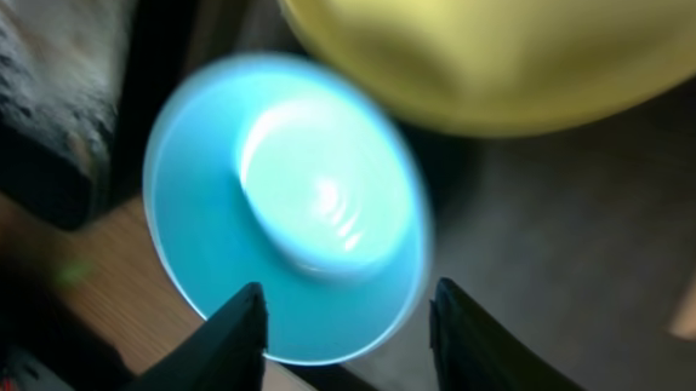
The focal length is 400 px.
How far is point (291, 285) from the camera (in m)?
0.193
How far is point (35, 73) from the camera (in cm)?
23.6
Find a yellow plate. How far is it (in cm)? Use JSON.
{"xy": [500, 45], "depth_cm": 14.5}
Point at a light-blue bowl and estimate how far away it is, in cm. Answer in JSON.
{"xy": [343, 289], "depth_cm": 18.0}
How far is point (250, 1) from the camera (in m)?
0.177
